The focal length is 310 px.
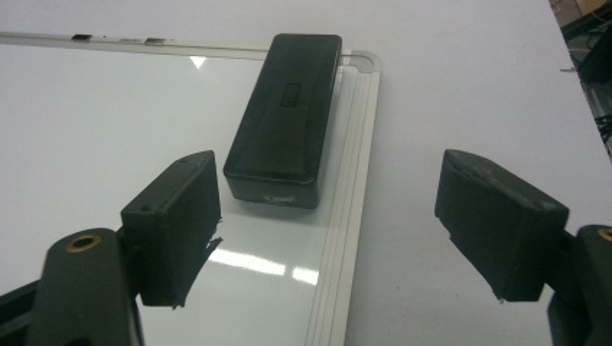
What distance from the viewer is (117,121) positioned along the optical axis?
0.233 meters

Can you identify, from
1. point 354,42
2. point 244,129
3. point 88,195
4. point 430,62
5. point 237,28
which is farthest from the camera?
point 237,28

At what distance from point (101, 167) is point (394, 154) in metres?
0.197

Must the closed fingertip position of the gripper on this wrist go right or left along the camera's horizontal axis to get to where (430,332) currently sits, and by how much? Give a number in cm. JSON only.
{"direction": "right", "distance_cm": 5.2}

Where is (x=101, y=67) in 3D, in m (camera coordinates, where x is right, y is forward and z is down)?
(-0.178, 0.272, -0.092)

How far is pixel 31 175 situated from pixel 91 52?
0.134 m

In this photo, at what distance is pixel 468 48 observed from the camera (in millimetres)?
262

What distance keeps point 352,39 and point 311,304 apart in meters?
0.227

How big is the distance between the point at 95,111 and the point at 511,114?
0.309 metres

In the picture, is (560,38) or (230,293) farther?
(560,38)

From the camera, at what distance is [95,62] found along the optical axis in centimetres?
27.7

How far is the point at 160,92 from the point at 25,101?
0.383ft

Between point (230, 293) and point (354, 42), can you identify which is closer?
point (230, 293)

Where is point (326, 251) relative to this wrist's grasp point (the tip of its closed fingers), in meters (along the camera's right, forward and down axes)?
(0.003, 0.056, 0.036)

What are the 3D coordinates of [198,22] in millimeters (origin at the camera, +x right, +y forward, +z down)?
(-109, 317, -153)

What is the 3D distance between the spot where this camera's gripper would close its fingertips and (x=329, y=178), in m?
0.081

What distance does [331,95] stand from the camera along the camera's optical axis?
0.621 feet

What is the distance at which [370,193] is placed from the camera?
0.194 m

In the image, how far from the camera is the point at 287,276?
166 millimetres

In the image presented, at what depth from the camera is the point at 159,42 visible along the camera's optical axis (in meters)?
0.278

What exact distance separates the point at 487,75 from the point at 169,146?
24.4 cm

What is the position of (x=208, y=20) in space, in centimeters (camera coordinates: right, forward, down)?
(-9.9, 31.8, -15.5)

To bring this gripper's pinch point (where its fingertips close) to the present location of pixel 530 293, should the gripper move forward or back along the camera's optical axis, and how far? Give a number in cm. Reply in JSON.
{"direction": "back", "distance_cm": 4.1}

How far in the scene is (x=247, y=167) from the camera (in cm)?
16.5

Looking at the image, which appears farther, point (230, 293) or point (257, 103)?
point (257, 103)

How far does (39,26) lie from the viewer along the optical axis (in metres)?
0.342

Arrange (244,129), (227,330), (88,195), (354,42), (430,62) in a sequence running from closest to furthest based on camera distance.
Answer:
1. (227,330)
2. (244,129)
3. (88,195)
4. (430,62)
5. (354,42)
